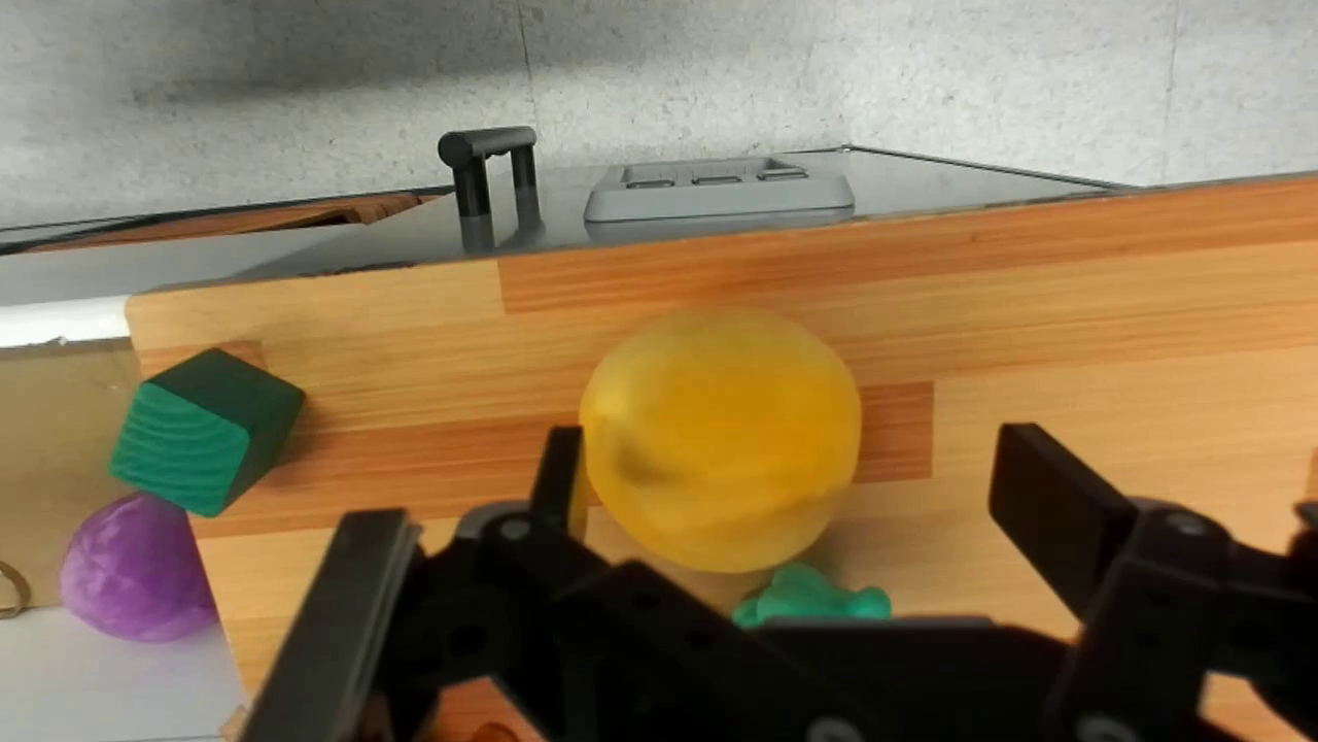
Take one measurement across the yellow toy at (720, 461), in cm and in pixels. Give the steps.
Real size ≈ 6.6 cm
Opposite edges: (720, 310), (720, 571)
Apparent size = 571 − 310 = 261 px
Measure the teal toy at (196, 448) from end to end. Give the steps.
Real size ≈ 4.3 cm
Opposite edges: (172, 502), (238, 358)
Apparent size = √((238 − 172)² + (502 − 358)²) = 158 px
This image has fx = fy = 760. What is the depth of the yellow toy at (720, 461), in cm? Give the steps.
Distance from the camera = focal length × real size / apparent size = 760 × 6.6 / 261 = 19.2 cm
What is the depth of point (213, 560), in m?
0.237
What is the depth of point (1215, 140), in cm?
75.9
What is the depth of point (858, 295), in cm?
20.9
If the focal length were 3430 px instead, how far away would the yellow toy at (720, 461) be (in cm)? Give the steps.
Distance from the camera = focal length × real size / apparent size = 3430 × 6.6 / 261 = 86.7 cm
